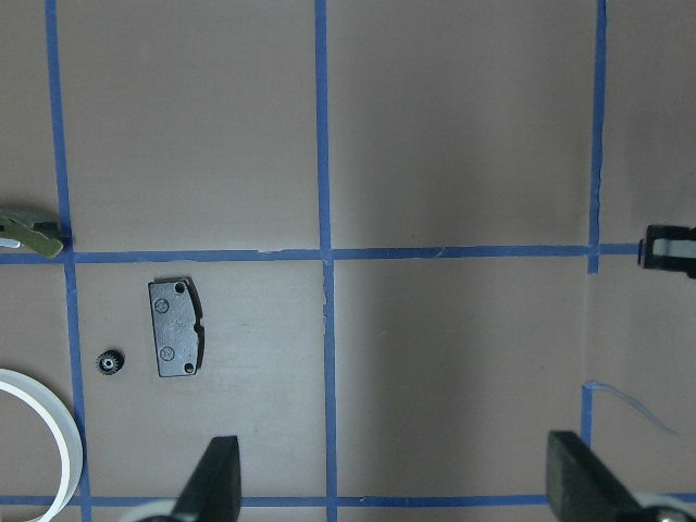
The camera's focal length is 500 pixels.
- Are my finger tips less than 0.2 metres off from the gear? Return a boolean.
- false
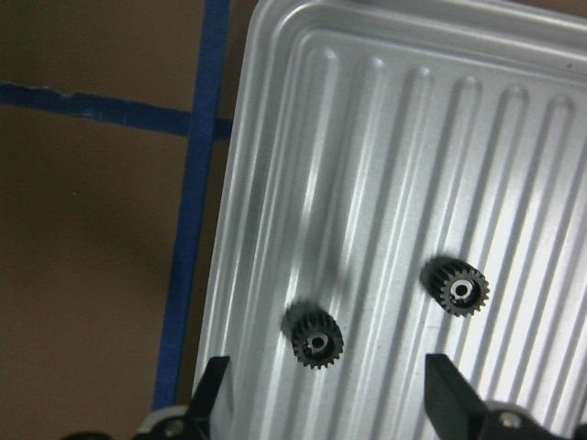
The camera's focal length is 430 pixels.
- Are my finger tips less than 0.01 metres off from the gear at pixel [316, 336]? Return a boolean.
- false
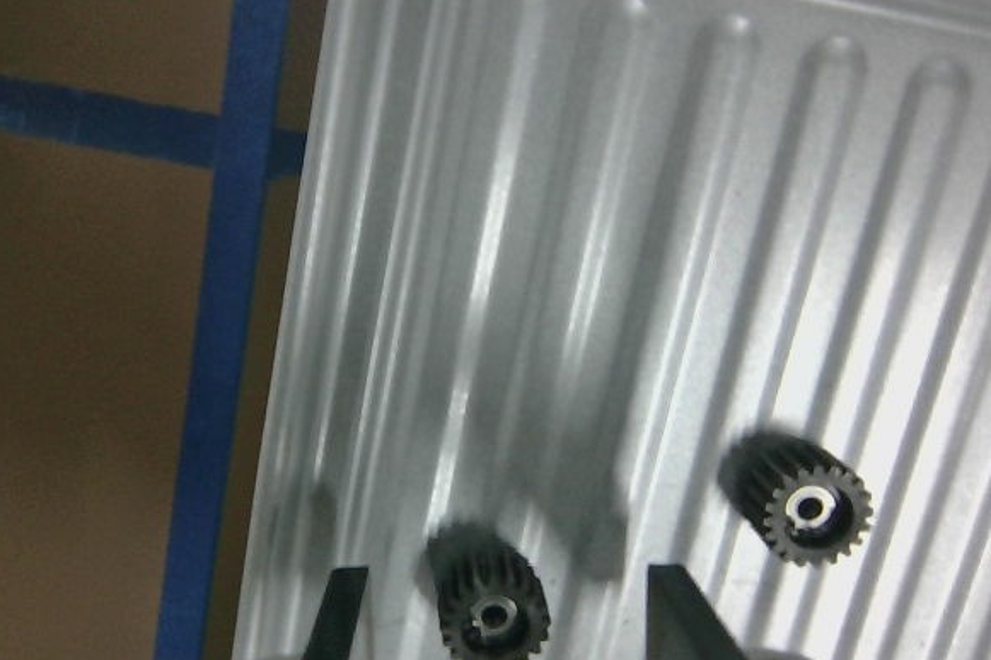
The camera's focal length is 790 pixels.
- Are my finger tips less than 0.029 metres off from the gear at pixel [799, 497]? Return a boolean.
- false
